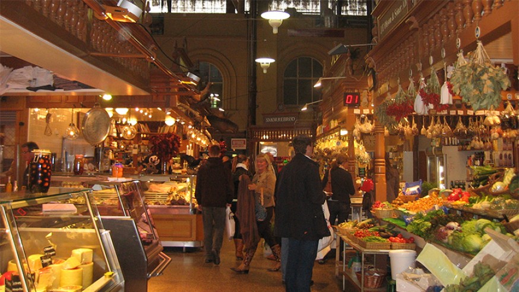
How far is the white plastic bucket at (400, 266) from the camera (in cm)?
502.7
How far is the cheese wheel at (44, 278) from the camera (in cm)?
336.0
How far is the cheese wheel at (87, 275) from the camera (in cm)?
367.6
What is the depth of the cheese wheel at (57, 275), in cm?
348.8
